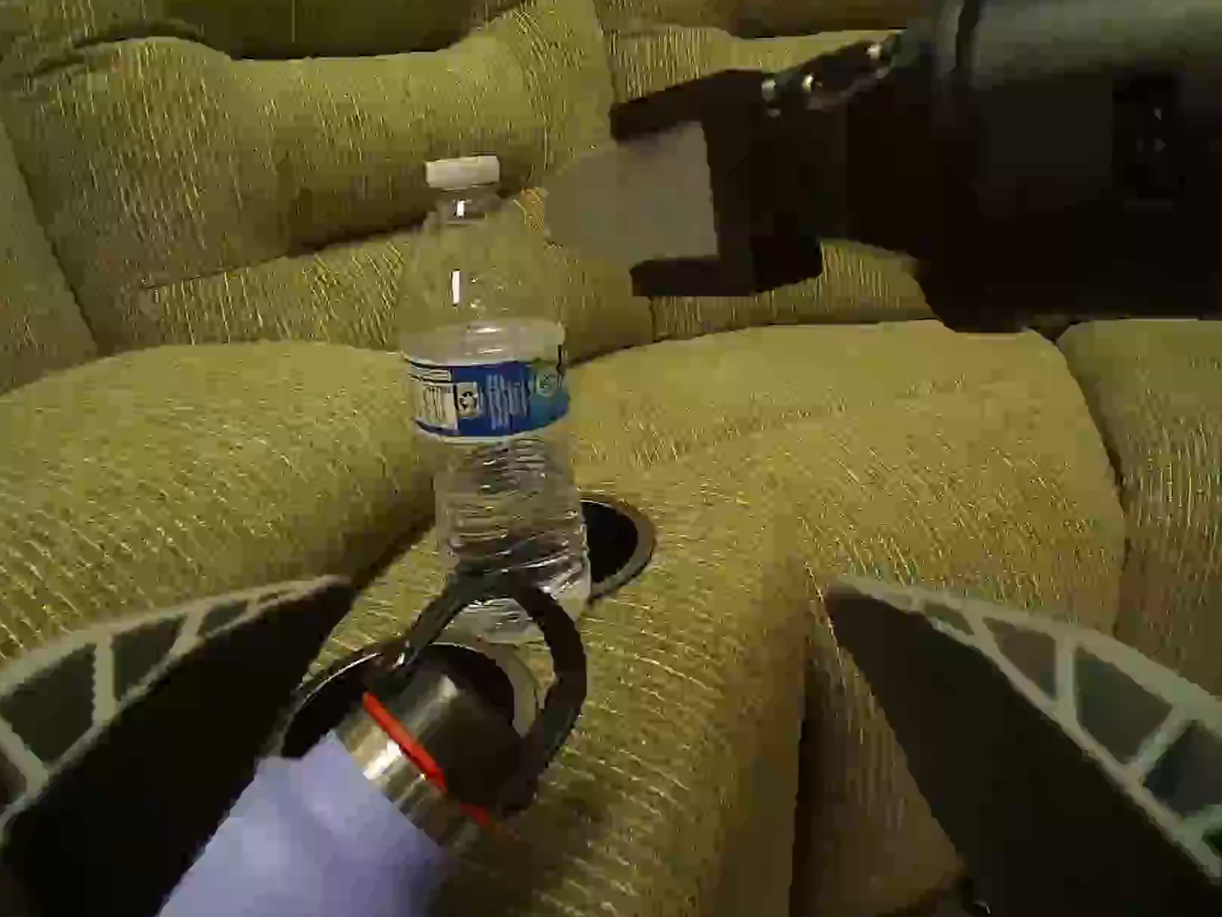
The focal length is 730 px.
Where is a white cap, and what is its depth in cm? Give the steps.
Pixel: (468, 171)
Endpoints: (425, 176), (500, 168)
Size in pixels = sqrt((500 - 425)**2 + (176 - 168)**2) = 75 px
Actual size ~ 2.8 cm
Depth = focal length * actual size / size in pixels = 730 * 2.8 / 75 = 27.3 cm
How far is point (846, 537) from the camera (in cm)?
50.2
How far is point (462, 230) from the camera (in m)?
0.27
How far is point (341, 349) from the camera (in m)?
0.48
